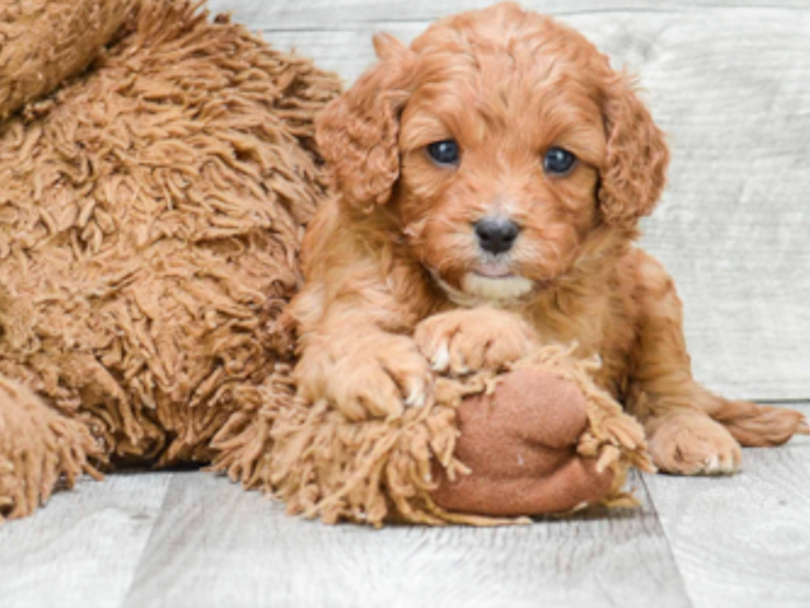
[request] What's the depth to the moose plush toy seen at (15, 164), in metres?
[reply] It's 0.998 m away.
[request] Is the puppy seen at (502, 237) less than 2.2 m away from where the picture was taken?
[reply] yes
